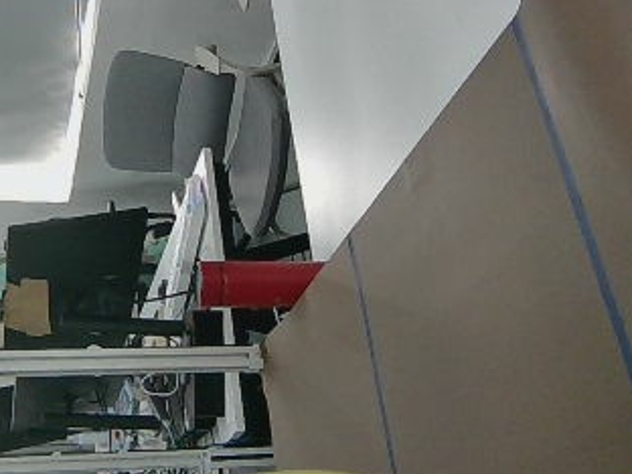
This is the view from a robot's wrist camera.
In this image, the depth of the point at 215,219 is roughly two hundred nineteen centimetres.
The point at 442,438 sits ninety centimetres from the camera.
The point at 450,284 sits eighty-eight centimetres from the camera.
From the lens, the point at 199,235 is about two hundred twenty-seven centimetres away.
